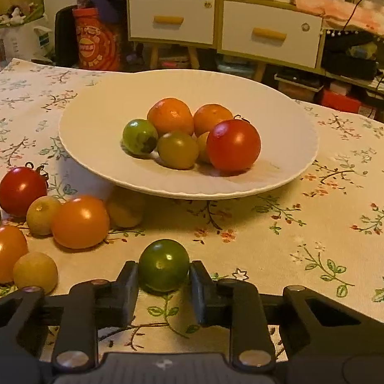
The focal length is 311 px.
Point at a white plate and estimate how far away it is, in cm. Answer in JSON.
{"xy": [91, 114], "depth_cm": 25.9}
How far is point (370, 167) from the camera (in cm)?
24.5
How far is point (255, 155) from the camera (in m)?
0.202
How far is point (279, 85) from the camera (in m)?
1.073
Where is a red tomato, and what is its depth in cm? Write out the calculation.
Pixel: (233, 145)
Edges: (211, 129), (254, 163)
Size in pixels = sqrt((254 - 211)^2 + (163 - 129)^2) = 55 px
Physical size: about 3.7 cm
Depth = focal length * physical size / size in pixels = 311 * 3.7 / 55 = 20.9 cm
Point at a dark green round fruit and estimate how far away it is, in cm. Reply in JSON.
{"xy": [164, 265], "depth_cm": 13.7}
